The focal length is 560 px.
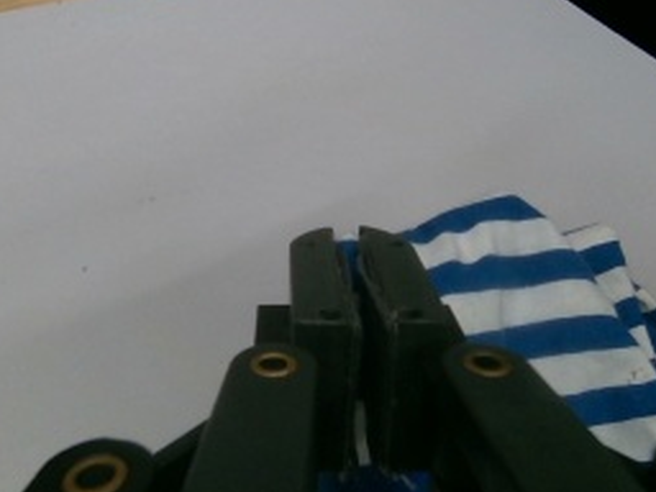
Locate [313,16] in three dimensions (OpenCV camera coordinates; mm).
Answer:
(-10, -163, 395)

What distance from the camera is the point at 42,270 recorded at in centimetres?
23.1

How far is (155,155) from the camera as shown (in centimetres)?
28.4

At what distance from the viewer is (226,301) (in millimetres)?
243

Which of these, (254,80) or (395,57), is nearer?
(254,80)

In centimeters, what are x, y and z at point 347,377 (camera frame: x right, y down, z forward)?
(0.3, 1.9, 8.2)

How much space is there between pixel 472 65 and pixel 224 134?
0.650ft

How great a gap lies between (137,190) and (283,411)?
227 millimetres

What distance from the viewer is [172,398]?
21.2 centimetres

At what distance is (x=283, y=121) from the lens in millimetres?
321

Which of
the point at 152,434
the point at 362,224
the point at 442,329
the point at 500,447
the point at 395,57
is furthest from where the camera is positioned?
the point at 395,57

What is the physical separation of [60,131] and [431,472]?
26.6cm

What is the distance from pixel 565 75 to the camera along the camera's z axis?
42.0 centimetres

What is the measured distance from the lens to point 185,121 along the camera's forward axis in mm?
303

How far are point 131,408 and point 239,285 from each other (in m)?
0.070

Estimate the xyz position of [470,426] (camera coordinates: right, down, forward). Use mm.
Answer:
(16, 21, 66)

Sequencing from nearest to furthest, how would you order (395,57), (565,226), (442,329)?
(442,329) → (565,226) → (395,57)

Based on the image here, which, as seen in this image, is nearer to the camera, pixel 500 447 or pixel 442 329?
pixel 500 447

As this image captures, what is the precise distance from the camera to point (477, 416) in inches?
2.53

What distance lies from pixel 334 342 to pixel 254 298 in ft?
0.557

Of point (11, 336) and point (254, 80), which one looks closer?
point (11, 336)

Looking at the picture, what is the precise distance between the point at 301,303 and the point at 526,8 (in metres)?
0.470

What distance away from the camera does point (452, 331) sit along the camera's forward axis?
8.1 centimetres
